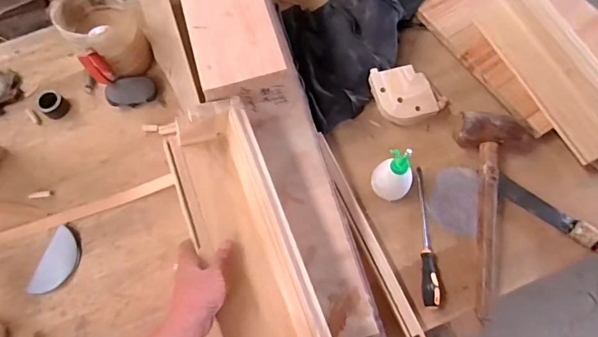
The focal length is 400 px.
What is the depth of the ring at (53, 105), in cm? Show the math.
Edges: (39, 95), (66, 115)
True span parallel to the image plane ≈ 6.1 cm
Span in pixels = √((66 − 39)² + (115 − 95)²) = 34 px
Distance = focal length × true span ÷ span in pixels = 400 × 6.1 ÷ 34 = 71.8 cm
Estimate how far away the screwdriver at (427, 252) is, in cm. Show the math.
Edges: (420, 168), (426, 307)
True span parallel to the image plane ≈ 23.0 cm
Span in pixels = √((426 − 420)² + (307 − 168)²) = 139 px
Distance = focal length × true span ÷ span in pixels = 400 × 23.0 ÷ 139 = 66.2 cm
